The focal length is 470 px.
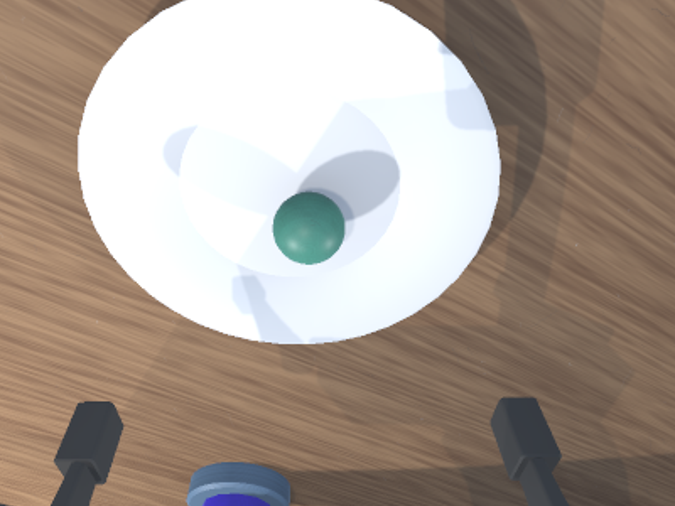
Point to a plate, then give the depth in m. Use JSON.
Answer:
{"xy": [280, 129], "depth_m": 0.195}

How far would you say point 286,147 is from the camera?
0.658 ft

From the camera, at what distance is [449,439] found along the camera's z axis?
1.189 ft

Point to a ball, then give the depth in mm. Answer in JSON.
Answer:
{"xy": [309, 228], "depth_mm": 192}

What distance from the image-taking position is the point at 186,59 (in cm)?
16.7

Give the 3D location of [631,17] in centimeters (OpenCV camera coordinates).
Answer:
(10.3, -8.3, 17.8)

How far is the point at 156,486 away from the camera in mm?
414

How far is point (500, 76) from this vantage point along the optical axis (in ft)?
0.62

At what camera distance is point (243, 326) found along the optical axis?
254mm

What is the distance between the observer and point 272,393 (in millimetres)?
322

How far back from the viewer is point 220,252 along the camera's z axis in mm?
236

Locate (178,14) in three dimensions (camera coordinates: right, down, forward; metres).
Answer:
(-0.054, -0.079, 0.154)
